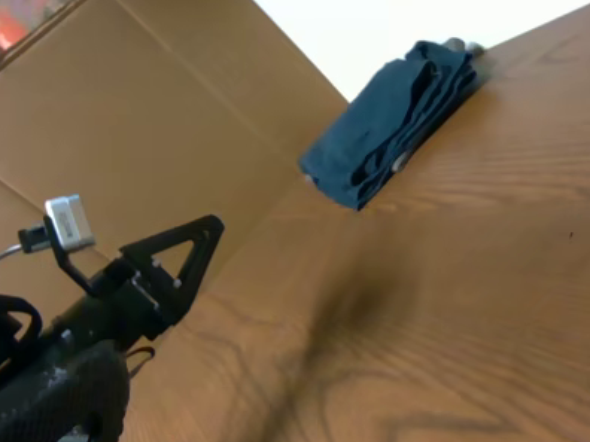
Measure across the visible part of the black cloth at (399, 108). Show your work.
Actual size ≈ 29.6 cm
Endpoints: (322, 191), (453, 51)
Size in pixels = √((453 - 322)² + (191 - 51)²) = 192 px
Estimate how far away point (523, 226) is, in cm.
39.4
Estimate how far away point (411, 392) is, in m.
0.353
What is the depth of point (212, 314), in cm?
83.2
